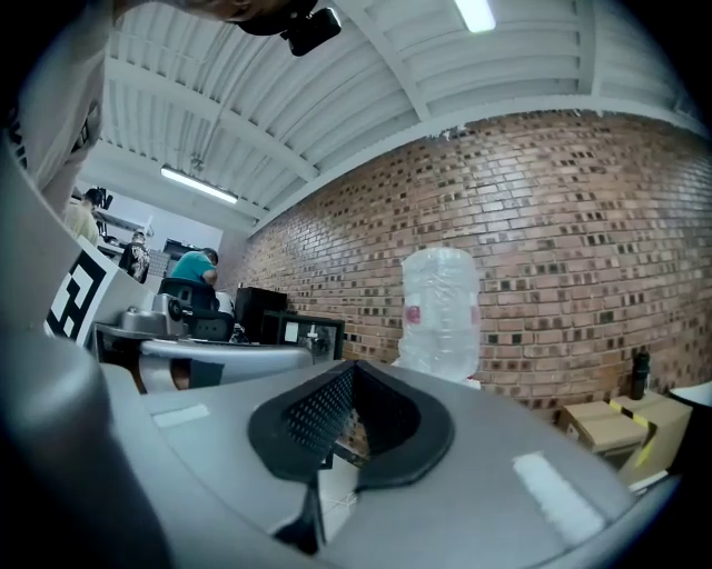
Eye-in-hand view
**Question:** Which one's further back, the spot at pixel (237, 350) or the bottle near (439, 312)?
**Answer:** The bottle near (439, 312)

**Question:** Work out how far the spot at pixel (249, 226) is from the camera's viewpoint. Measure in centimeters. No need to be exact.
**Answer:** 293 cm

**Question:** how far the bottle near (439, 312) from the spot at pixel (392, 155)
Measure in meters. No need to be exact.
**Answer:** 1.35 m

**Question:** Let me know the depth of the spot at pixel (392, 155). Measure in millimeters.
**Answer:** 1178 mm

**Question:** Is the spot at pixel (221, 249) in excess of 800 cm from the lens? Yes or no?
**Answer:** No

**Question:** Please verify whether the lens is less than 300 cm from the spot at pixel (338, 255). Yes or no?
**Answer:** Yes

